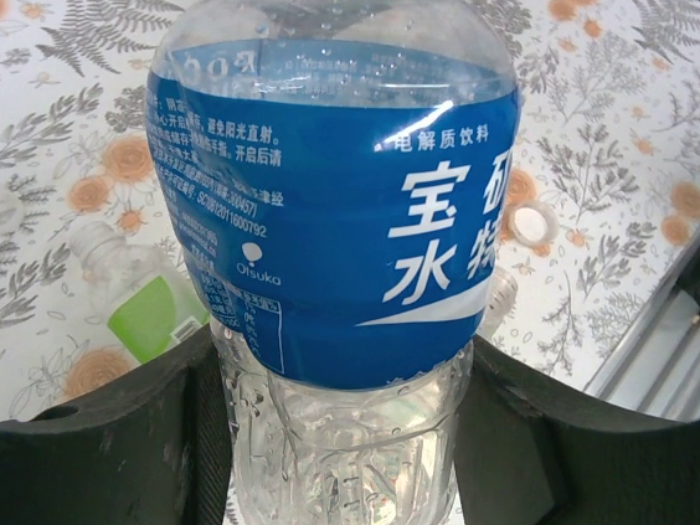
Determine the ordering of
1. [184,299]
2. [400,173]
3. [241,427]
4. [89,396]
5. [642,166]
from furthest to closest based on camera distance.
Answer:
[642,166] → [184,299] → [241,427] → [89,396] → [400,173]

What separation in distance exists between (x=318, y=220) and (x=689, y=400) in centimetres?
45.3

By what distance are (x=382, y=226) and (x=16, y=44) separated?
466 millimetres

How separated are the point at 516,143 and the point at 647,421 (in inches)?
16.61

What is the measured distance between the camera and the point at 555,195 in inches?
17.43

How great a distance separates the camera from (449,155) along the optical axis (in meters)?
0.06

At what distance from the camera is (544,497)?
0.07 meters

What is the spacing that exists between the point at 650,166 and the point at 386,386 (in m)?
0.50

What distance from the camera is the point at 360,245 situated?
6.7cm

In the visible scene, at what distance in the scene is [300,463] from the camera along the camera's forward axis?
4.24 inches

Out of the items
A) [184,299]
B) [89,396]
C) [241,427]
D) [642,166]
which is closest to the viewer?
[89,396]

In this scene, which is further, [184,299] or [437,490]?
[184,299]

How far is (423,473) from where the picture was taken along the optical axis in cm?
11.4

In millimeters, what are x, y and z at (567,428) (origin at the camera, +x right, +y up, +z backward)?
(27, -21, -62)

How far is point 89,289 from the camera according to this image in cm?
33.9

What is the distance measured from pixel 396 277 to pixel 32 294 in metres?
0.35

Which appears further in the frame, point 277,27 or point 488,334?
point 488,334

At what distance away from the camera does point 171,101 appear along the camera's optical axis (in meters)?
0.07

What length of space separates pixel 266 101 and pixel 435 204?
0.085 feet

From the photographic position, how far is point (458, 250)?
0.07 meters

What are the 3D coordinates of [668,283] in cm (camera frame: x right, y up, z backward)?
(28.2, -1.9, -43.5)

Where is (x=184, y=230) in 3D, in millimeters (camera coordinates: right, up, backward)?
(-28, 6, -82)

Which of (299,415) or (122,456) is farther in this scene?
(299,415)
